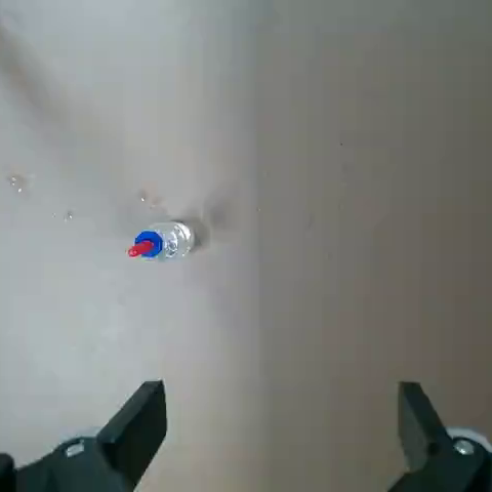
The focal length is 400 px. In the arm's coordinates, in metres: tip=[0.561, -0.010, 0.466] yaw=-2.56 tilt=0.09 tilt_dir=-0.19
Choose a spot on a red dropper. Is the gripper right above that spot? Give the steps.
Red dropper: pixel (145, 246)
Where the gripper would land: (321, 267)
Gap right in the image ≈ -0.224 m
Gap up in the image ≈ 0.038 m
Image right, in the arm's axes = (cos(yaw), sin(yaw)) = (cos(-2.56), sin(-2.56)) = (-0.836, -0.549)
Image up, in the arm's axes = (-sin(yaw), cos(yaw)) = (0.549, -0.836)
Move = gap right · image right + gap up · image up = -0.224 · (-0.836, -0.549) + 0.038 · (0.549, -0.836) = (0.208, 0.091) m
Goal = tip + move = (0.561, -0.010) + (0.208, 0.091) = (0.769, 0.081) m
Length of the move = √(0.208² + 0.091²) = 0.227 m
Lined up (within 0.02 m)? 0.227 ≥ 0.02, so no
